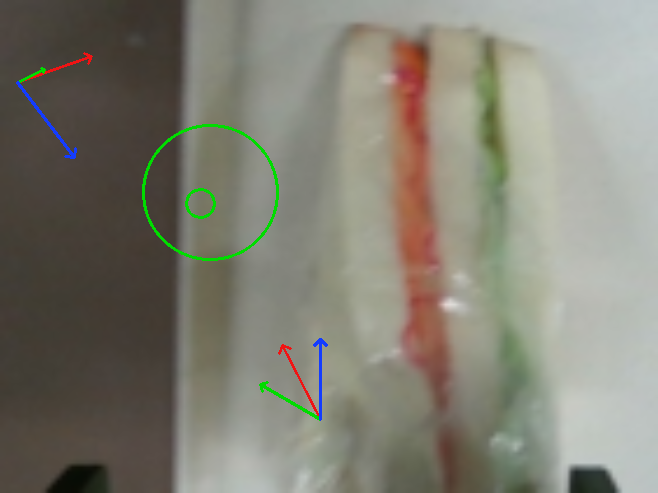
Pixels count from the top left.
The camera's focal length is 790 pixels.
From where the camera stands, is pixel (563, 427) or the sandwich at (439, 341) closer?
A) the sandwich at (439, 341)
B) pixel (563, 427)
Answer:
A
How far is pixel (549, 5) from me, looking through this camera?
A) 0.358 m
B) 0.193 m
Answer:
B
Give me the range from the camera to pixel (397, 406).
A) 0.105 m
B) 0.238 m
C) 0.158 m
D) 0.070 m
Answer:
C
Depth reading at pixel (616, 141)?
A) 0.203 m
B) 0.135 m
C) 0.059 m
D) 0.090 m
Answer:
A
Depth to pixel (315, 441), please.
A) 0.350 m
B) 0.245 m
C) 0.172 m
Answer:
C
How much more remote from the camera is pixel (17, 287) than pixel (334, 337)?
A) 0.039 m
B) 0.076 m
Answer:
B
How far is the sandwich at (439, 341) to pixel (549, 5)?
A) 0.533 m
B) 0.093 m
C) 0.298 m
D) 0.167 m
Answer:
B
